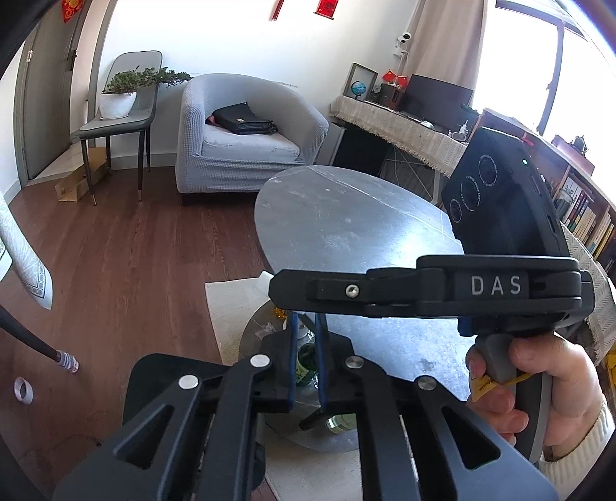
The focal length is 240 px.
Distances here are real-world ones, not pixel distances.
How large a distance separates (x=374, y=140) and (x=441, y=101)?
23.89 inches

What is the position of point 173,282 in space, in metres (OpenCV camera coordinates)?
(-0.466, 0.095, 0.741)

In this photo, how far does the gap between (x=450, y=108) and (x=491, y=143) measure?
5.199 feet

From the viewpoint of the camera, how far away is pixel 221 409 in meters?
0.053

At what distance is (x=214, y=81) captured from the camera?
1.005 metres

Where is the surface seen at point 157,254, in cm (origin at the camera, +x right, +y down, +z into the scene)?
(-58.4, -0.3, 80.3)

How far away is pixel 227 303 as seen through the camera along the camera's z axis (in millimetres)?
753

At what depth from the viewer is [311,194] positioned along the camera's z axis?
33.2 cm

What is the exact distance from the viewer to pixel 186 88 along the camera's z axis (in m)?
0.791

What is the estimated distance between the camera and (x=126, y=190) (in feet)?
3.402

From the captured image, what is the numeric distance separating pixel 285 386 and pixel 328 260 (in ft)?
0.550

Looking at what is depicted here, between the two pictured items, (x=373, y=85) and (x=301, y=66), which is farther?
(x=373, y=85)

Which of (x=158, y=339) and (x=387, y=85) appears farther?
(x=387, y=85)

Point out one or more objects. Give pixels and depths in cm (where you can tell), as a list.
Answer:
- black bin (150, 377): 30.8 cm
- green bottle (305, 365)
- grey armchair (239, 139): 95.8 cm
- plant (123, 100)
- desk (404, 123): 106.9 cm
- table (346, 231): 28.4 cm

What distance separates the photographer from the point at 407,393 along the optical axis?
2.55 inches

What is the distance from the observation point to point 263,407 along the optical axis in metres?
0.064

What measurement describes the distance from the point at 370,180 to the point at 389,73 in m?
1.714

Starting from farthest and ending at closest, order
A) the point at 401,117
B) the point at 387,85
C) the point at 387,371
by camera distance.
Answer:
the point at 387,85 → the point at 401,117 → the point at 387,371
